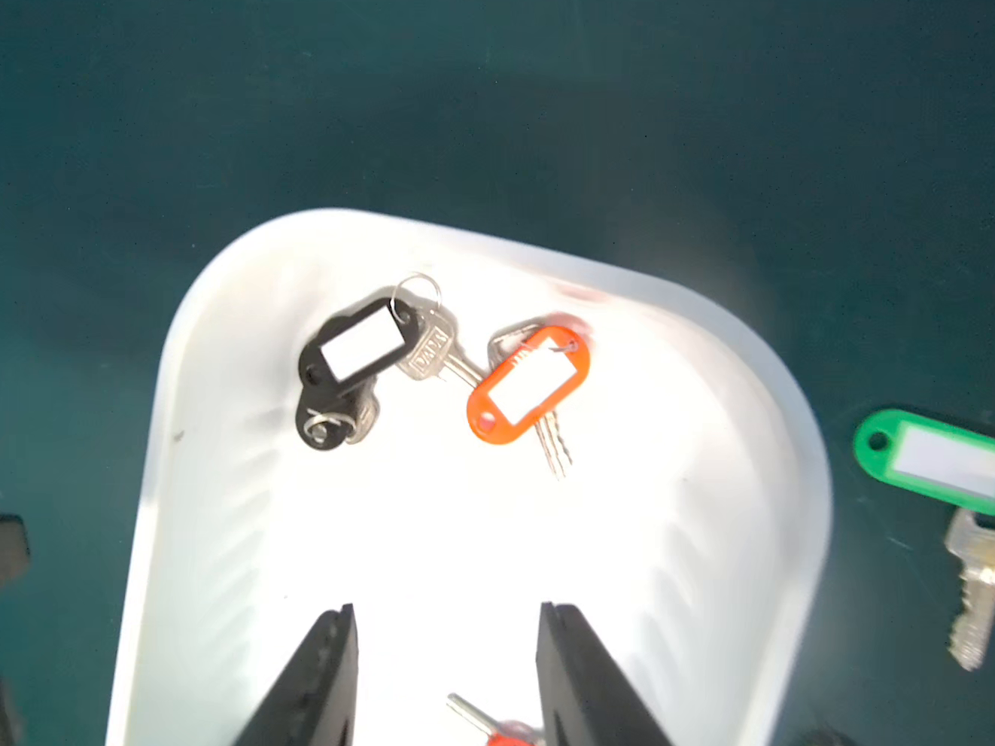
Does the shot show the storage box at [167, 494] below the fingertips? no
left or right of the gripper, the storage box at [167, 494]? left
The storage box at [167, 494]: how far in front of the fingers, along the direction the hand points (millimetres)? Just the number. 45
